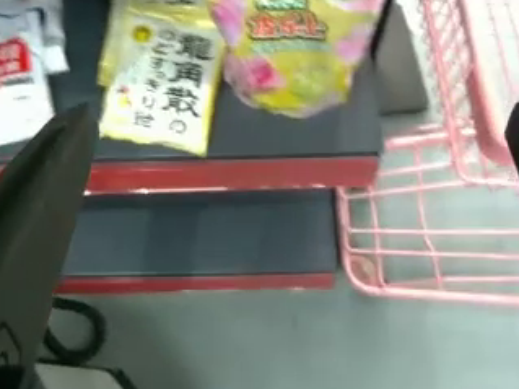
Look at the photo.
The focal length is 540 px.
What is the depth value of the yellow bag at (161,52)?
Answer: ~65.4 cm
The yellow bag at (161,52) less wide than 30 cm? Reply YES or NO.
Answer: YES
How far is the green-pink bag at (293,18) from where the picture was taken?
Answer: ~53.4 cm
